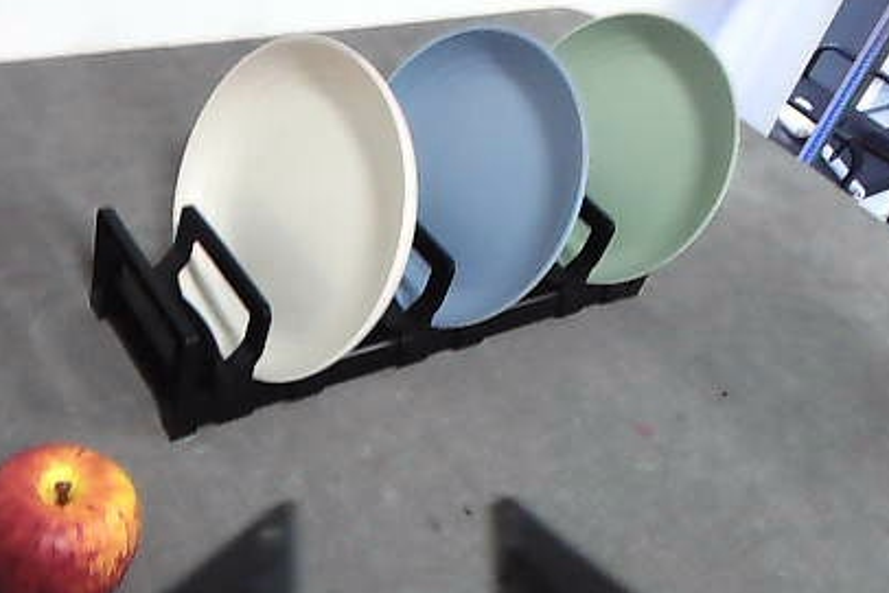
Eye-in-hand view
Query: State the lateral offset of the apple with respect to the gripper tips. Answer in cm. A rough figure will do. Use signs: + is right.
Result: -15
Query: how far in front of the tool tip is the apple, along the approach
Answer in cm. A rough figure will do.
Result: 28
